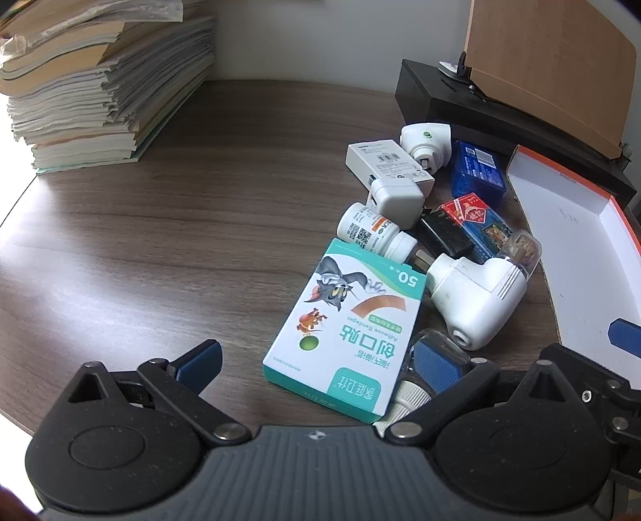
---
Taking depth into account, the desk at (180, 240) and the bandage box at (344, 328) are 15.8 centimeters apart.
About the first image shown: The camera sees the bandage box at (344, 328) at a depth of 16.7 centimeters.
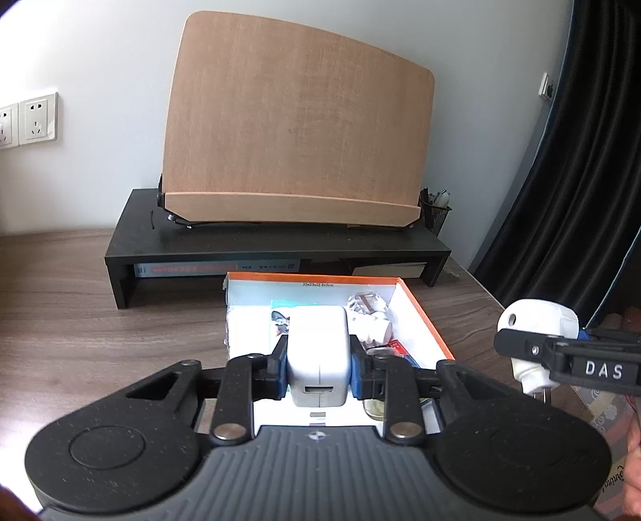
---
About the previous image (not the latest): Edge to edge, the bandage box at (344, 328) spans 7.0 centimeters.
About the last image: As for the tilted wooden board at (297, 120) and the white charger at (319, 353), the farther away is the tilted wooden board.
